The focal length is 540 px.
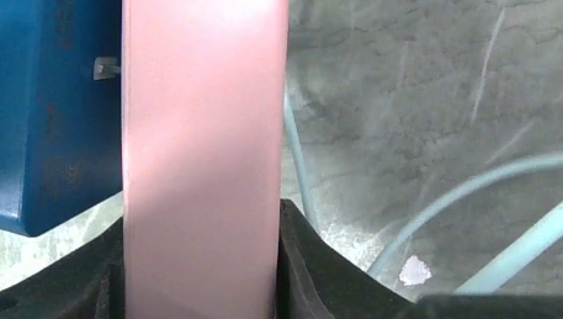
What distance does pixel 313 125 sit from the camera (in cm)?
17.8

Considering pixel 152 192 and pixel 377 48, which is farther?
pixel 377 48

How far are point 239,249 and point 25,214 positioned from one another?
0.121ft

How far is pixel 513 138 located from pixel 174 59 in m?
0.10

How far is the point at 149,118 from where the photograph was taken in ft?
0.29

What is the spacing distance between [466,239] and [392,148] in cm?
3.4

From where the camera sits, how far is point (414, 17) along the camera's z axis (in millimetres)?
157

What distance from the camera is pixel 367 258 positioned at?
0.18 meters

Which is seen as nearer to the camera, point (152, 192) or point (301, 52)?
point (152, 192)

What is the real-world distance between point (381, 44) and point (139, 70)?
0.314 ft

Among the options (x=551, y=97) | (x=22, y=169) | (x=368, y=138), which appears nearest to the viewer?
(x=22, y=169)

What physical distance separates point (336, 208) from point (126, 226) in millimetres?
98

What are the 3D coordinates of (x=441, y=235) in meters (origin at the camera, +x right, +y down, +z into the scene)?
(0.047, 0.023, 0.164)

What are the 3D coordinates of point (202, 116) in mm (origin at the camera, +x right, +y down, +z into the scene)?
(-13, -7, 89)

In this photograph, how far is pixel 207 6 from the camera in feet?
0.28

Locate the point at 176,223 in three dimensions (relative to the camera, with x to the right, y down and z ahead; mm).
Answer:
(-18, 11, 92)

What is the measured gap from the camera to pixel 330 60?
0.563ft

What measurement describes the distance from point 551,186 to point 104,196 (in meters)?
0.12

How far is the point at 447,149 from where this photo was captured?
0.16 m

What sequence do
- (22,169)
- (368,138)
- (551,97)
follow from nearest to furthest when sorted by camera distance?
(22,169) < (551,97) < (368,138)

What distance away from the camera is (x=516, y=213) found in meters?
0.15

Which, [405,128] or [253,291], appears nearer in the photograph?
[253,291]

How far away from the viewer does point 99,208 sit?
0.23m
